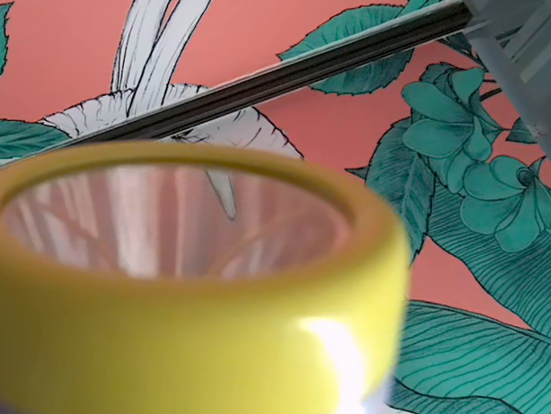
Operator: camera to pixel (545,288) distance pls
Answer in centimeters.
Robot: ~85.4 cm
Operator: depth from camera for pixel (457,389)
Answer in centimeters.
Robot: ~78.7 cm
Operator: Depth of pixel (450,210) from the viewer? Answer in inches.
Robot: ~34.6 in
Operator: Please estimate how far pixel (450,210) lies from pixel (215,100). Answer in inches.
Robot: ~15.2 in
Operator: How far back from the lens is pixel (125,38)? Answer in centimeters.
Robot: ~67.7 cm
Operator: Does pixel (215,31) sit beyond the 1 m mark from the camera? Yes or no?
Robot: no
